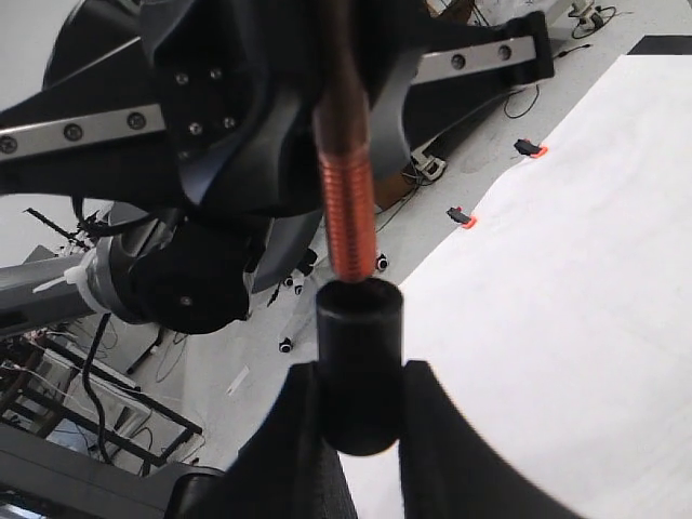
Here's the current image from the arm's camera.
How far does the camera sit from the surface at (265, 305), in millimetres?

2952

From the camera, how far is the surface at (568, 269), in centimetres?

51.4

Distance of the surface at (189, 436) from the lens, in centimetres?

258.2

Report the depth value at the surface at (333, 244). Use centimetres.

10.1

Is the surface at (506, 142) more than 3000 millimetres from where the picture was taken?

No

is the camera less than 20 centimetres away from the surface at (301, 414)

Yes

